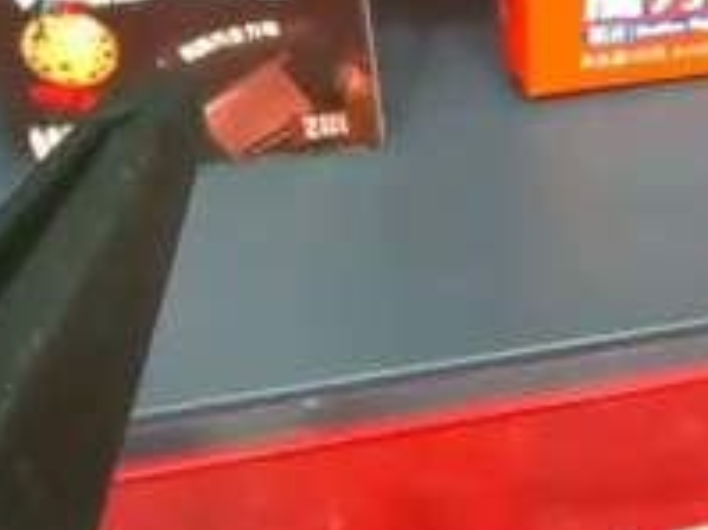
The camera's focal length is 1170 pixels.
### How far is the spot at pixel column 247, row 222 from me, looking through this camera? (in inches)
Estimated at 11.2 inches.

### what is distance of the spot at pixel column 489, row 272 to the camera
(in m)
Depth: 0.262 metres.

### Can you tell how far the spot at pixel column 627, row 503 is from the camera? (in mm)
Its depth is about 245 millimetres.

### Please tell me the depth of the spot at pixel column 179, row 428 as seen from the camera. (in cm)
24.5 centimetres.

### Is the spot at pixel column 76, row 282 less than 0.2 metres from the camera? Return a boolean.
true

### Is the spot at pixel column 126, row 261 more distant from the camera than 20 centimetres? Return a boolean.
false

